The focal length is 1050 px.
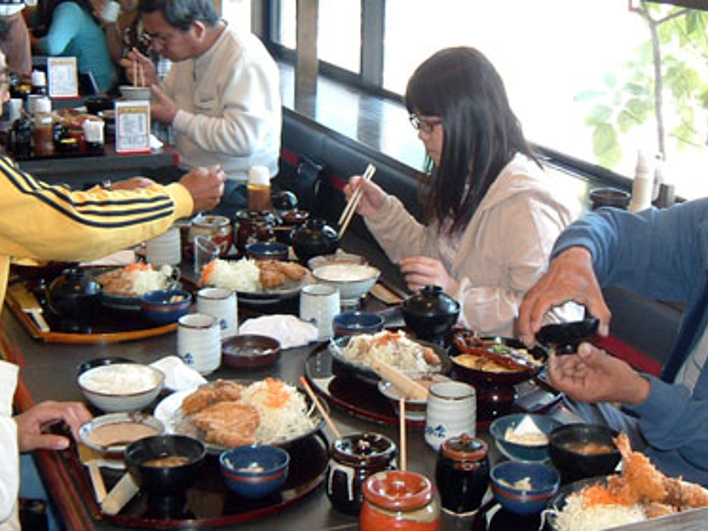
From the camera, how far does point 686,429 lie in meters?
1.92

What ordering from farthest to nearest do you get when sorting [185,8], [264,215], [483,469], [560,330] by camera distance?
[185,8] > [264,215] > [560,330] > [483,469]

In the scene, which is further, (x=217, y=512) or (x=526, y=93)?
(x=526, y=93)

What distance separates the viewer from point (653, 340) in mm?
3182

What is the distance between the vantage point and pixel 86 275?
109 inches

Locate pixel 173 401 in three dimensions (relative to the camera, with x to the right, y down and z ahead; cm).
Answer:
(-35, 27, 210)

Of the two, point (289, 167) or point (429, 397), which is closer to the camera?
point (429, 397)

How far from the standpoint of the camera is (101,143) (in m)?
4.50

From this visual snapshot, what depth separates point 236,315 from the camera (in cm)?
258

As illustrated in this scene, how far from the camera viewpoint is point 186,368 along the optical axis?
2263 millimetres

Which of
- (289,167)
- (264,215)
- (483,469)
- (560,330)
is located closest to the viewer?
(483,469)

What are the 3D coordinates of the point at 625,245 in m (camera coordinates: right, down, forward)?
(0.65, -0.05, 2.50)

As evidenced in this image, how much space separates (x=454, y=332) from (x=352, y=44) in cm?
437

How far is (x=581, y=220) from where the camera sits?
97.5 inches

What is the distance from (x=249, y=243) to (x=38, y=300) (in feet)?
2.25

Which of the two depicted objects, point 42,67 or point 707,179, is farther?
point 42,67

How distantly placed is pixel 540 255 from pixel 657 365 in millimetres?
654

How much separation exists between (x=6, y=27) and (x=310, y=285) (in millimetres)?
1142

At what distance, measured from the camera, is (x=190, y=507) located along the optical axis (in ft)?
5.82

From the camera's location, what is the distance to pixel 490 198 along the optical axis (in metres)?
2.90

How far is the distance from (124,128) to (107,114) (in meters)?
0.51

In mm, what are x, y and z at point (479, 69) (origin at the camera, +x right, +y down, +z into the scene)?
(345, -542, 2881)

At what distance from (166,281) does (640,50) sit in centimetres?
211
